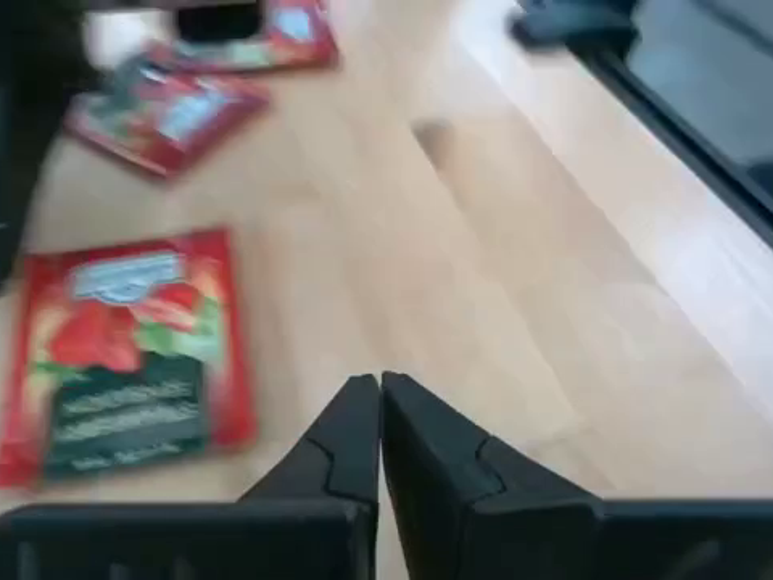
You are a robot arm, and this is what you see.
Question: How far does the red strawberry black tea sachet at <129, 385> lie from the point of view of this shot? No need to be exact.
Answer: The camera's distance to the red strawberry black tea sachet at <129, 385> comes out to 6 inches.

